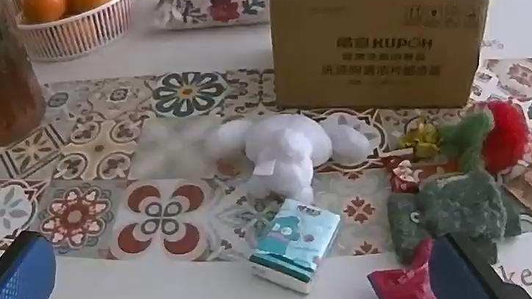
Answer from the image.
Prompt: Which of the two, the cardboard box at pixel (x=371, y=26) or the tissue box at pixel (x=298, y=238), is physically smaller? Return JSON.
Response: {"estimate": "tissue box"}

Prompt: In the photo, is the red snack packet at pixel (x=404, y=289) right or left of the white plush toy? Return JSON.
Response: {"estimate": "right"}

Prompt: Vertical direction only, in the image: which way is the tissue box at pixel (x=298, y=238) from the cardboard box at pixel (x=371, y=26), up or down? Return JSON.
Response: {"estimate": "down"}

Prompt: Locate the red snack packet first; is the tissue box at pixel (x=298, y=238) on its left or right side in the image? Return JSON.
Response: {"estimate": "left"}

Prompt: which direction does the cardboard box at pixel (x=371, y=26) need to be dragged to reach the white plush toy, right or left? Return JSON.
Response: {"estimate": "left"}

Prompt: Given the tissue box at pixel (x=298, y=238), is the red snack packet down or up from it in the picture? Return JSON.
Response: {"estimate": "down"}

